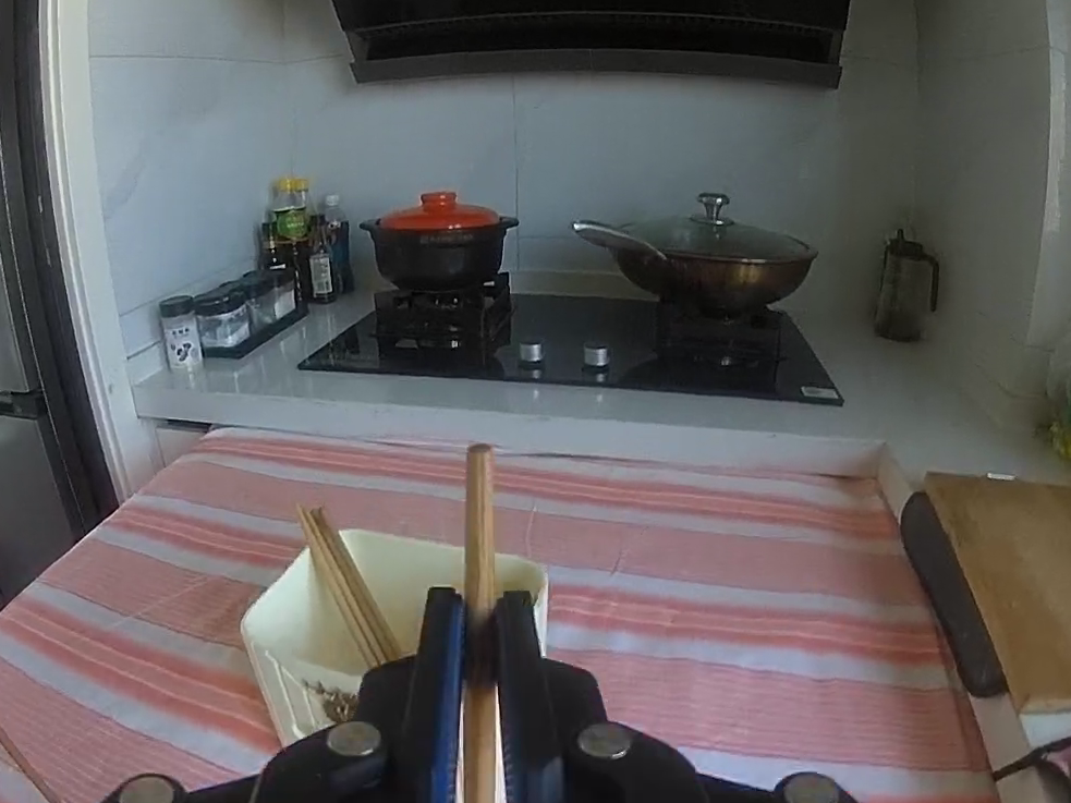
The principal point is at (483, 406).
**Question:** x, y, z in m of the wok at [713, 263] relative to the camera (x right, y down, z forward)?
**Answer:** (0.311, -0.216, 0.816)

